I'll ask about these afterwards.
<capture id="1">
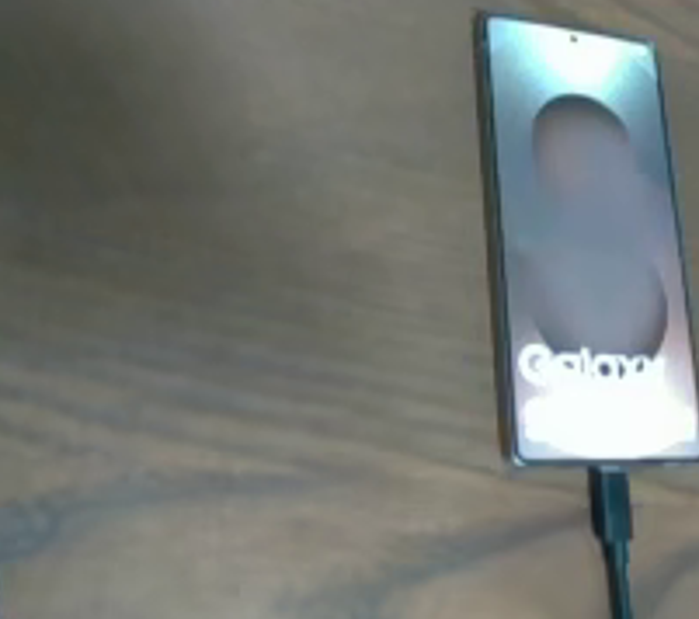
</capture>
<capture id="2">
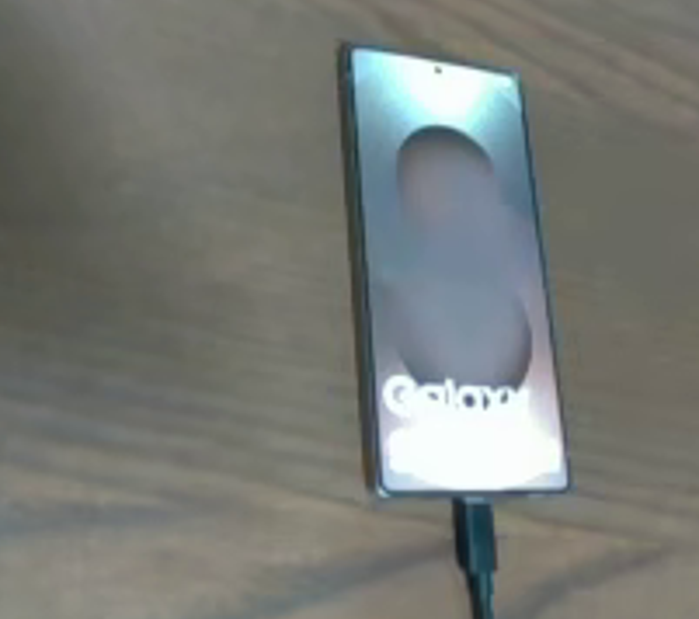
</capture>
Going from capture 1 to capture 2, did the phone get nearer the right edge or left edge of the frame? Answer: left edge
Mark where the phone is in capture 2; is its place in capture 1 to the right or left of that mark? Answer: right
